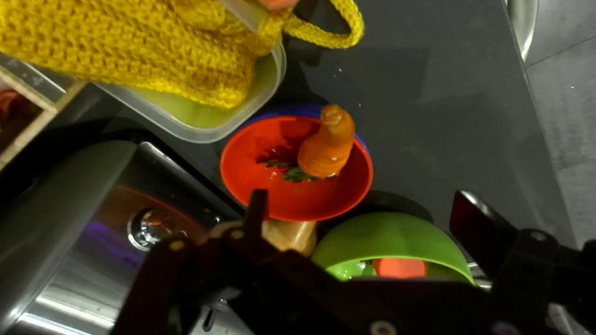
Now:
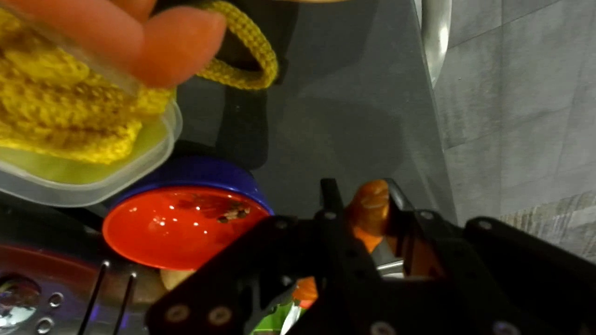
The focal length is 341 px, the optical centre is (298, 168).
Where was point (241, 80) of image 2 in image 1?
[332, 41]
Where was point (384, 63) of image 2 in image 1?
[463, 17]
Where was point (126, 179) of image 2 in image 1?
[243, 114]
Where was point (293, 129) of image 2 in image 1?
[378, 92]
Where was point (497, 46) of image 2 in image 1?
out of view
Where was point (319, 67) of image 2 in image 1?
[400, 26]
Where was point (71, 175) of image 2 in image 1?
[202, 120]
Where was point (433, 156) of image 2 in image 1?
[525, 119]
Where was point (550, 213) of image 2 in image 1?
out of view
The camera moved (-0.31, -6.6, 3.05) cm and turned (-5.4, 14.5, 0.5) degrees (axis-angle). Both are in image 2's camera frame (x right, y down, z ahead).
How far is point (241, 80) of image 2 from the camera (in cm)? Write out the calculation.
In image 1: (332, 41)
Lens distortion: small
Without the rotation = (332, 41) rotated by (5.4, -14.5, -0.5) degrees = (243, 2)
Shift in y = 2 − 80 = -78 px
Pixels from centre = 2 − 168 = -166 px
Depth = (focal length × move down − pixels from centre × move ahead) / shift = (341 × (-6.6) − (-166) × 3.05) / (-78) = (-2250.6 − (-506.3)) / (-78) = -1744.3 / (-78) = 22.4 cm
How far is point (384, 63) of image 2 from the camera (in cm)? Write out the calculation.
In image 1: (463, 17)
Lens distortion: small
Without the rotation = (463, 17) rotated by (5.4, -14.5, -0.5) degrees = (370, -9)
Shift in y = -9 − 63 = -72 px
Pixels from centre = -9 − 168 = -177 px
Depth = (focal length × move down − pixels from centre × move ahead) / shift = (341 × (-6.6) − (-177) × 3.05) / (-72) = (-2250.6 − (-539.85)) / (-72) = -1710.75 / (-72) = 23.8 cm
